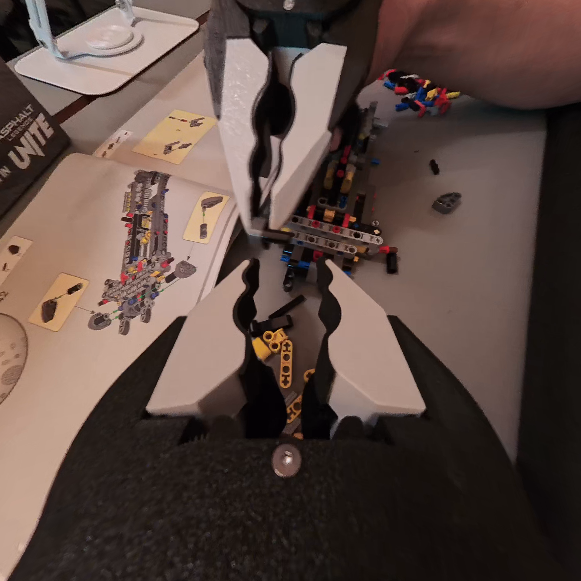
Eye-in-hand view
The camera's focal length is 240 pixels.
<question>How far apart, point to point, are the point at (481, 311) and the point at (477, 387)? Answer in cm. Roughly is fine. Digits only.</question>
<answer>6</answer>
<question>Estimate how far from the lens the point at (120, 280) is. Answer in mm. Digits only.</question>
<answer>186</answer>
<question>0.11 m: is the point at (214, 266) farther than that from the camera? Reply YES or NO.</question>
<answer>YES</answer>
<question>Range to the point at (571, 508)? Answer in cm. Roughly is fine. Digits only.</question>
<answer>12</answer>
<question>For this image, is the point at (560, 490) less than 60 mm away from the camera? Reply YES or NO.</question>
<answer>NO</answer>
